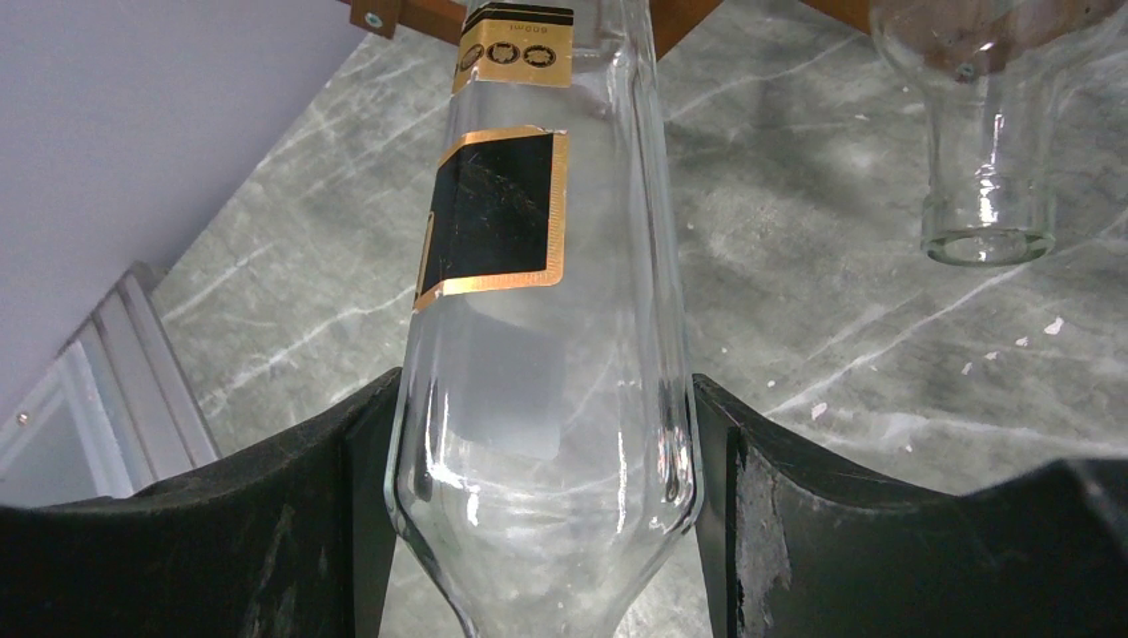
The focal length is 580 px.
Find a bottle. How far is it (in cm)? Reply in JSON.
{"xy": [542, 485], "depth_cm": 11.1}
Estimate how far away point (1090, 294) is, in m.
0.20
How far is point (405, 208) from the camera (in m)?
0.33
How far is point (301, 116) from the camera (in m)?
0.39
